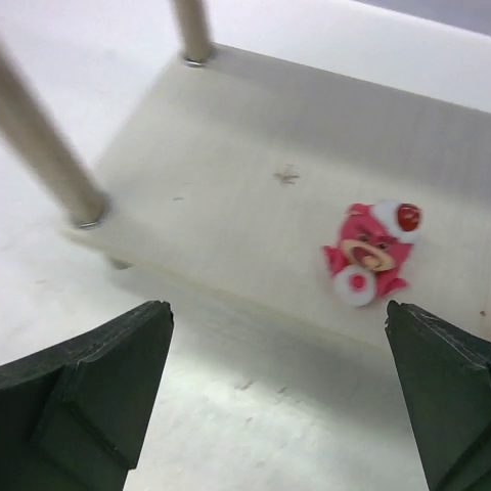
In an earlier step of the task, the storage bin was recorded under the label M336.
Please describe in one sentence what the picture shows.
A small pink bear figure lies on a pale shelf with beige cylindrical posts, while two dark gripper fingers appear at the lower corners.

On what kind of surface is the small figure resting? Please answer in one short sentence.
It is resting on a pale, flat shelf-like board.

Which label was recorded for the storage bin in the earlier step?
The label M336

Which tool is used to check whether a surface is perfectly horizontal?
A spirit level

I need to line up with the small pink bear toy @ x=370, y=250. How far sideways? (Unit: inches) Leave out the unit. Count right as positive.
+2

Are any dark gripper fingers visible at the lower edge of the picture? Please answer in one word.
Yes

